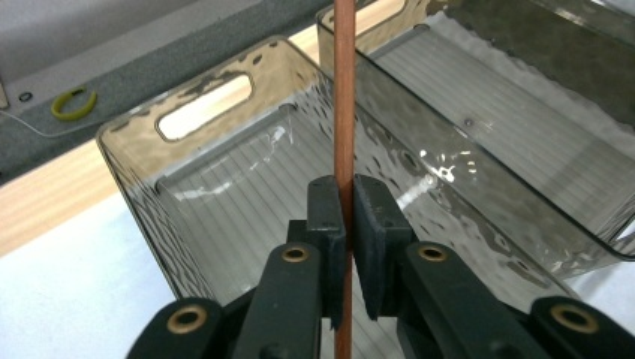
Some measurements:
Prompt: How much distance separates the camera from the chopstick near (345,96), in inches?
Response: around 3.5 in

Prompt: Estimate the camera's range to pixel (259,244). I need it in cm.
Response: around 25.0 cm

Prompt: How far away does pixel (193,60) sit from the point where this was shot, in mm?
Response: around 1390 mm

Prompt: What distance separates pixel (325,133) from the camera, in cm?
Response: around 29.1 cm

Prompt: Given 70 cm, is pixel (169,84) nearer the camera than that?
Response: no

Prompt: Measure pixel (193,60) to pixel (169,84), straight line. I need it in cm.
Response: around 15.6 cm

